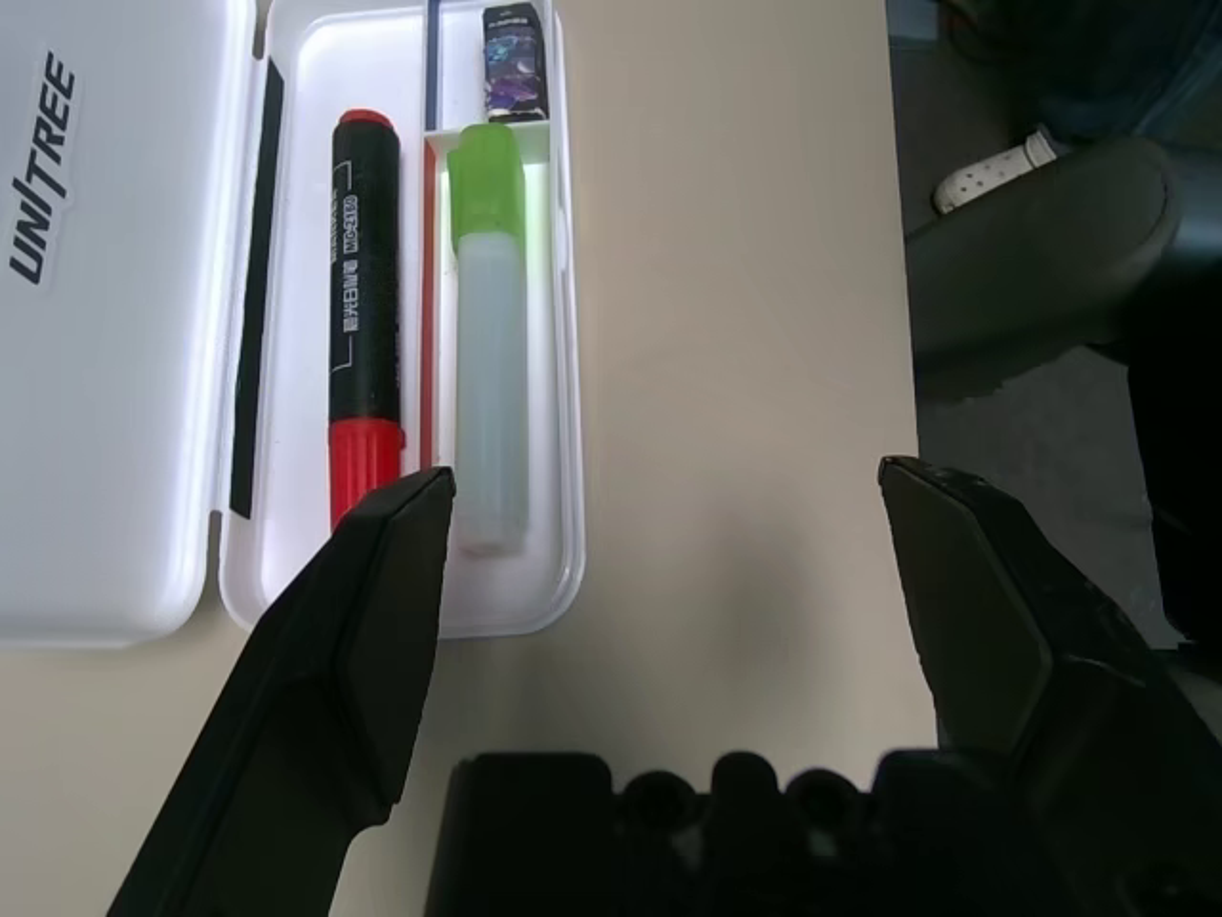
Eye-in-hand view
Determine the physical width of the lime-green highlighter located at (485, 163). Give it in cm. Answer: ~1.8 cm
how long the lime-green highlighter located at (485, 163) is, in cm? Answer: ~11.5 cm
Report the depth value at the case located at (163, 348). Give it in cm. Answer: ~18.1 cm
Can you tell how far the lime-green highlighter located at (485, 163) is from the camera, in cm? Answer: ~20.0 cm
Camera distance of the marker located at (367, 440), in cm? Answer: ~18.6 cm
